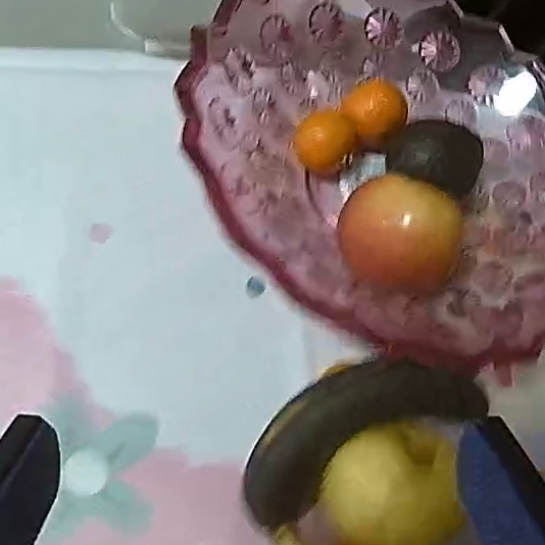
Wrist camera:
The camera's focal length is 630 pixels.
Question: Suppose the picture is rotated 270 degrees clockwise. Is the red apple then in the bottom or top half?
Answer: Top

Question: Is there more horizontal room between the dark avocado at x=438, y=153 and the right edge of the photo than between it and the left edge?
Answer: No

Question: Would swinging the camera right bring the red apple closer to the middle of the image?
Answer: Yes

